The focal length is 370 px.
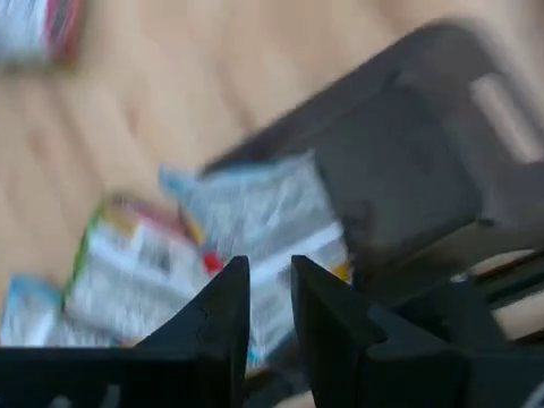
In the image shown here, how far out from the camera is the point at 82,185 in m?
0.305

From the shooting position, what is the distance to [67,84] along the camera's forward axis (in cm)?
30.2

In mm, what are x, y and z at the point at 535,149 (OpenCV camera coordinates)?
(186, -39, 277)

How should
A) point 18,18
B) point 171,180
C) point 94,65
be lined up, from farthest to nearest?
point 94,65, point 18,18, point 171,180

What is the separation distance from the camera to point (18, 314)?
285 millimetres

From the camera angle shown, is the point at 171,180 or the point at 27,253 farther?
the point at 27,253

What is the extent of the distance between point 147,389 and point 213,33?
30.1cm

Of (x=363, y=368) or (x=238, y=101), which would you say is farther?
(x=238, y=101)

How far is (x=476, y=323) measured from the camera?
0.270 metres

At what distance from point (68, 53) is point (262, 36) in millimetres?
157

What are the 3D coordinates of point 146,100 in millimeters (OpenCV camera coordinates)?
(-104, -86, 297)

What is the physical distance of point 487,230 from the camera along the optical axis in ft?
0.919

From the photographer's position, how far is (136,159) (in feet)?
0.985

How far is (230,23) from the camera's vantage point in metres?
0.289

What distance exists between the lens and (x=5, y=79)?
307mm

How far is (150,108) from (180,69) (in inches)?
1.58

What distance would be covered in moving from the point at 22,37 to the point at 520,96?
1.216 ft

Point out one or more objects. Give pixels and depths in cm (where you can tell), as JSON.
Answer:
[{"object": "blue-white packet", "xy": [270, 231]}, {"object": "green-white packet", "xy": [134, 272], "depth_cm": 26.5}]
